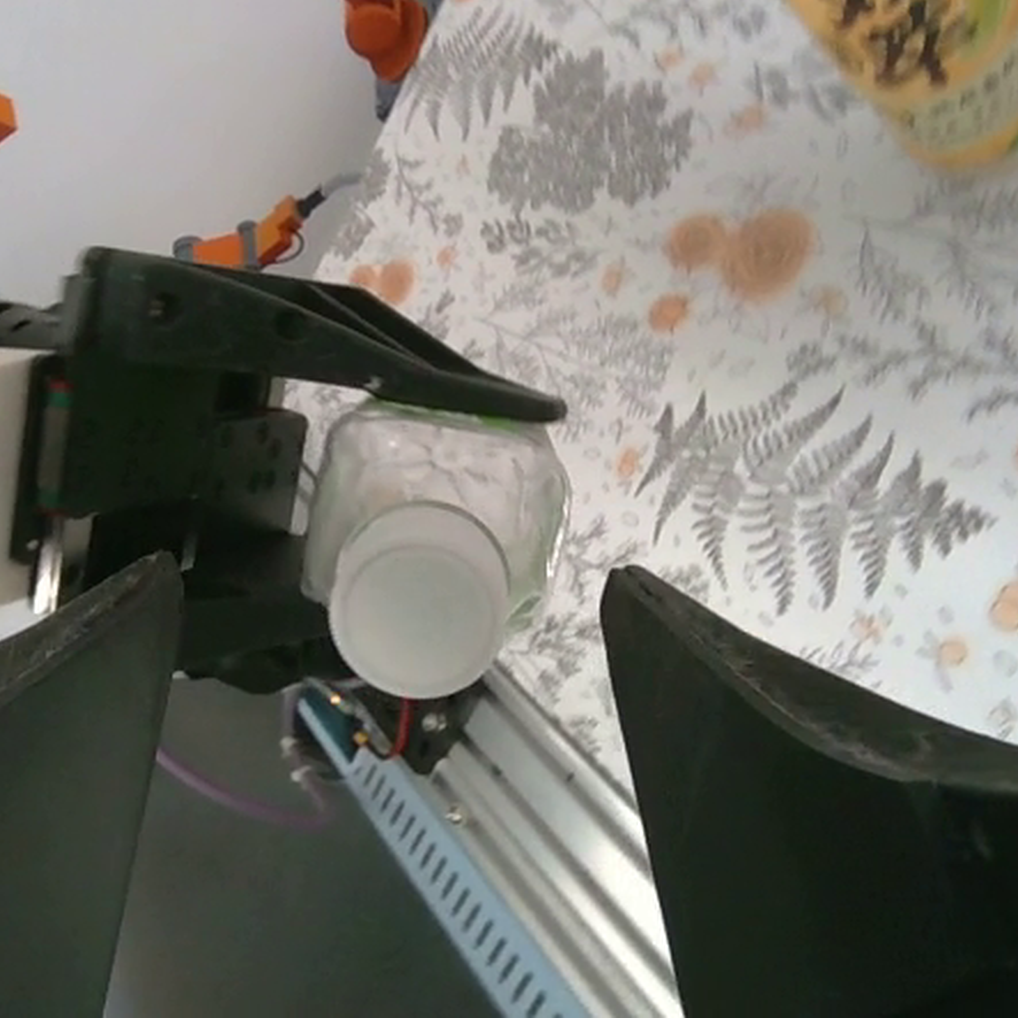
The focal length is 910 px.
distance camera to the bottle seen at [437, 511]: 163 mm
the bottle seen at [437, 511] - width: 55 mm
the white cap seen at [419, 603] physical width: 31 mm
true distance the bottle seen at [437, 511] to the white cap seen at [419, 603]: 17 mm
